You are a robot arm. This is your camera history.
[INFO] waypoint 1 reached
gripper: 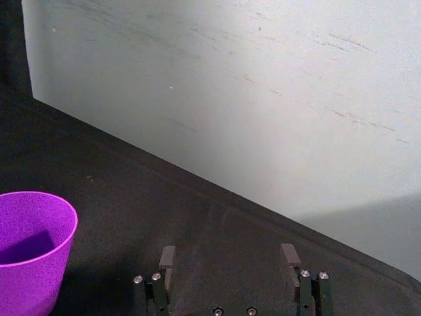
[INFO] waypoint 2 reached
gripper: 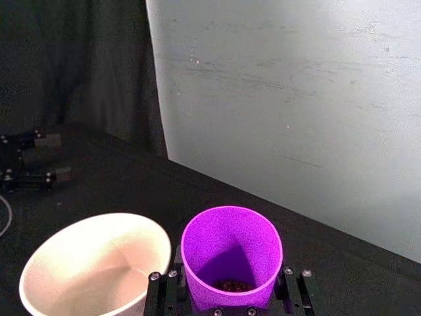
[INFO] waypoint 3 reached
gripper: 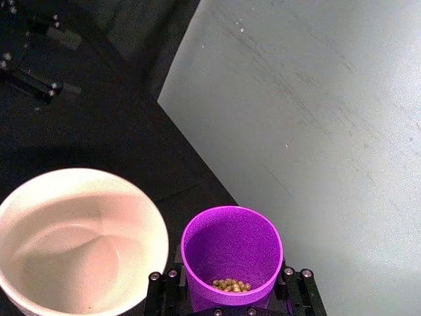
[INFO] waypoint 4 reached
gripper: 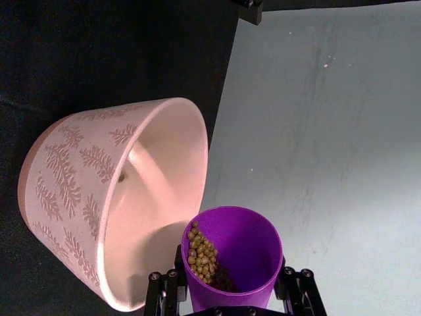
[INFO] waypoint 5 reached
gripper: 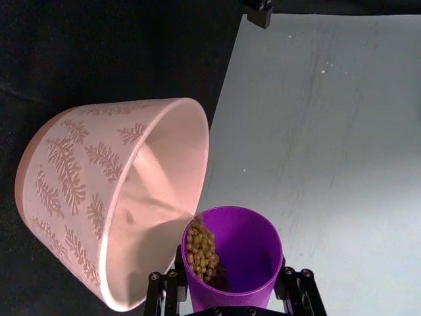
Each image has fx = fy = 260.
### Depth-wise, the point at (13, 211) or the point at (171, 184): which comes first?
The point at (13, 211)

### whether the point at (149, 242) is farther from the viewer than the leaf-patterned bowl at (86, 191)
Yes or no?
Yes

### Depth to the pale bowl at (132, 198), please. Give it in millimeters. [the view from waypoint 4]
229 millimetres

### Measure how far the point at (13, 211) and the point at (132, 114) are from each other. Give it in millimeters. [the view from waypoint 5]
95 millimetres

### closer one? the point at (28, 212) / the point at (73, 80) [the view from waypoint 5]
The point at (28, 212)

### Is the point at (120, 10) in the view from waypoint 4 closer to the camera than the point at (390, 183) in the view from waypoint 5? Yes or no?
Yes

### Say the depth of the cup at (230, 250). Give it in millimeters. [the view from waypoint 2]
168 millimetres

